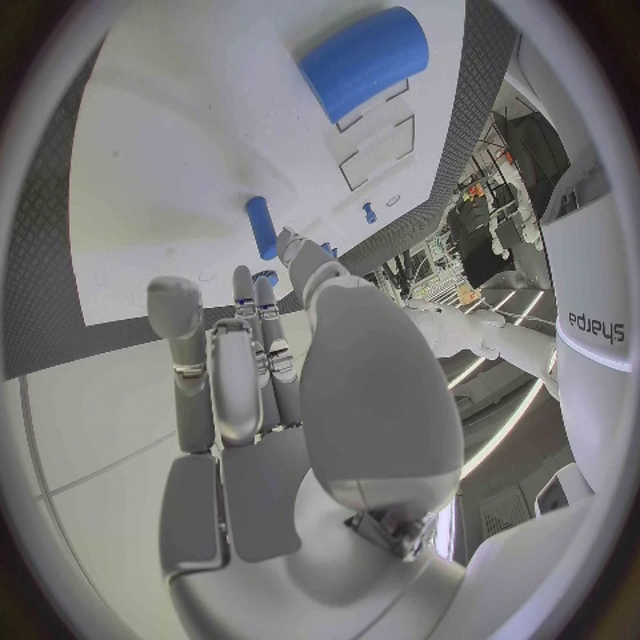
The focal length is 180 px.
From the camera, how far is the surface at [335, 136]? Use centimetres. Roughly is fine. 11cm.
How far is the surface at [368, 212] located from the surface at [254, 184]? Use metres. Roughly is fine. 0.15m.
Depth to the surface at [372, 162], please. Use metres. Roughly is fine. 0.13m.
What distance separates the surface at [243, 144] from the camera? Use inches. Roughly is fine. 3in.
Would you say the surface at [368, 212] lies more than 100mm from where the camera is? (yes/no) Yes.
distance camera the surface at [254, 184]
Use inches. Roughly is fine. 5in.
